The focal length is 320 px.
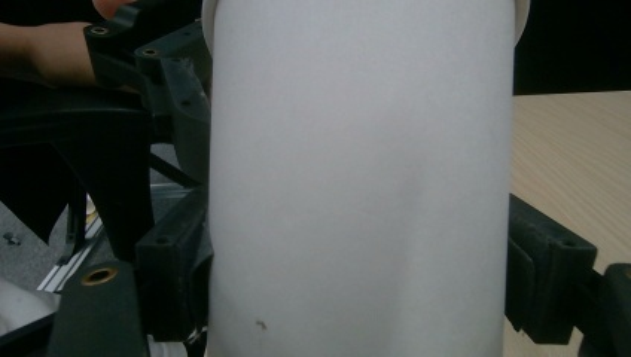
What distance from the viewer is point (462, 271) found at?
0.061m

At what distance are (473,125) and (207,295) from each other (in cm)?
6.6

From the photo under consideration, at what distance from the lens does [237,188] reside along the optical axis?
64mm

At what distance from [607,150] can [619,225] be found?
12.3 cm

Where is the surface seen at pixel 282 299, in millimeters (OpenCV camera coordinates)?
(-6, 22, 59)

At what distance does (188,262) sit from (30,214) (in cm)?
105.5

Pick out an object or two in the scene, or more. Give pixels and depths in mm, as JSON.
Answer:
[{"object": "cup wall", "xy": [357, 185], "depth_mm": 54}]

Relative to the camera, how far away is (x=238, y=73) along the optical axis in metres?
0.063

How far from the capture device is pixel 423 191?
56 mm

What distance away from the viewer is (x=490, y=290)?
66 millimetres

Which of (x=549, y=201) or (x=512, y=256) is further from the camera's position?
(x=549, y=201)

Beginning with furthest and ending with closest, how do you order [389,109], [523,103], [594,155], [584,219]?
[523,103] → [594,155] → [584,219] → [389,109]

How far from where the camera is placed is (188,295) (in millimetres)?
67

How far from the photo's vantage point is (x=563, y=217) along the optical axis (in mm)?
258

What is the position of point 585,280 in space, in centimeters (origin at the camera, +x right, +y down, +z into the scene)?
(5.5, 2.1, 6.6)

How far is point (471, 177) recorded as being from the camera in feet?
0.200

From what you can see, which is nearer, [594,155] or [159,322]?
[159,322]

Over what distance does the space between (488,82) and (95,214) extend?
1.298 meters
